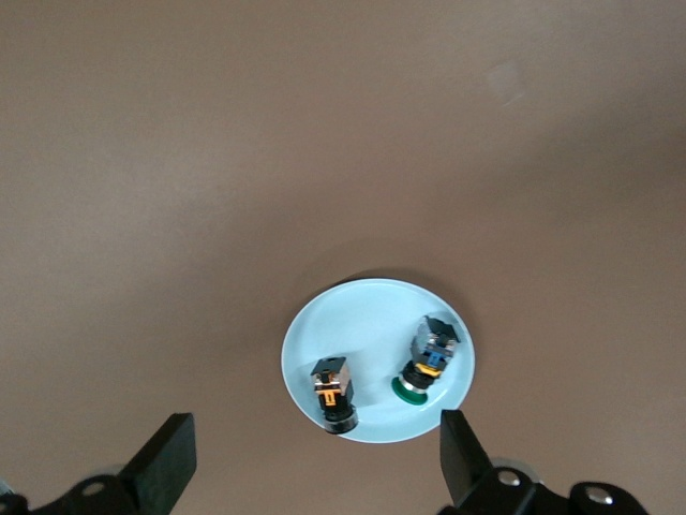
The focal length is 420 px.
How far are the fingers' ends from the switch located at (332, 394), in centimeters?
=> 23.2 cm.
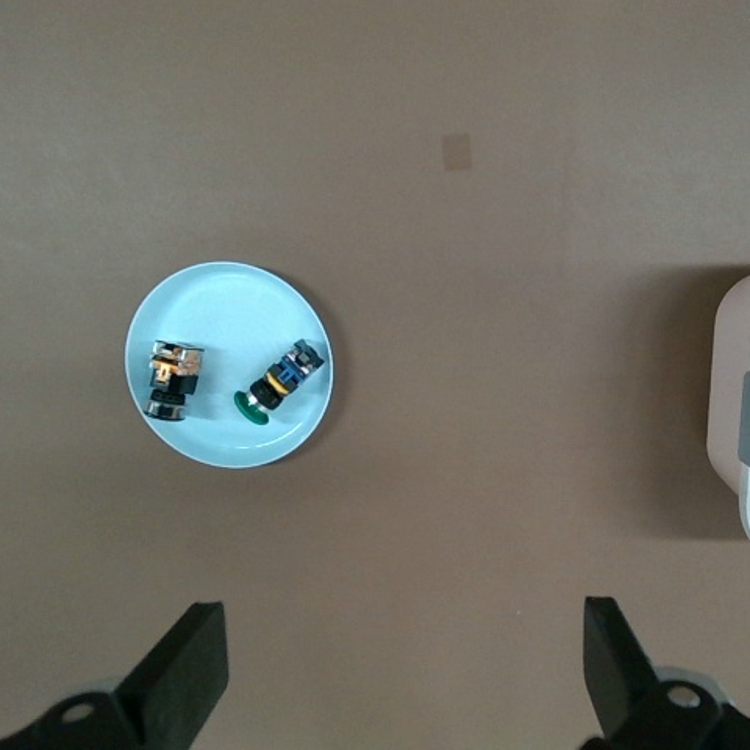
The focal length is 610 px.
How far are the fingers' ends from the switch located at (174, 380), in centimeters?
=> 42.4 cm.
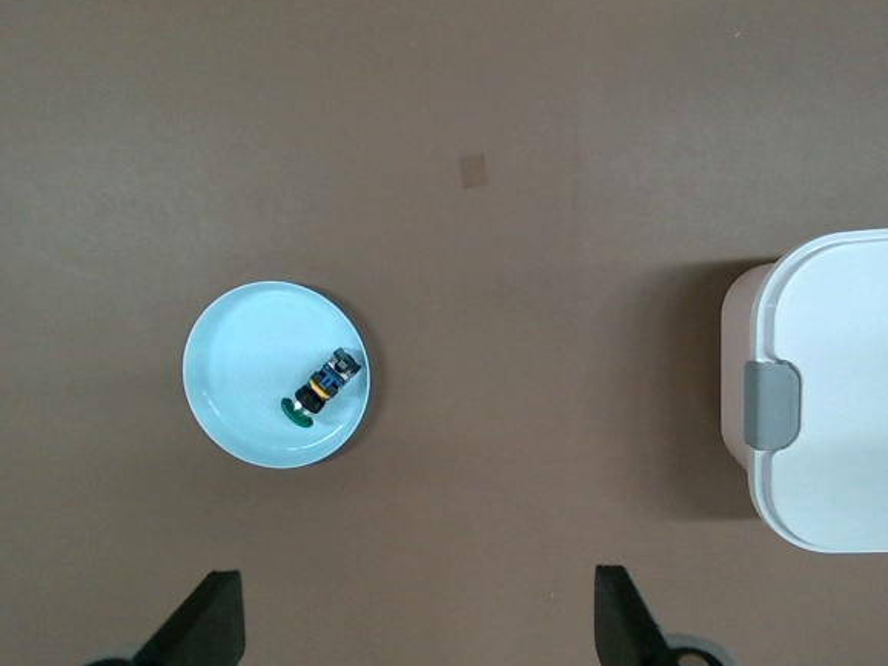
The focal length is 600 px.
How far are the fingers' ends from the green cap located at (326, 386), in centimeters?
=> 41.0 cm.
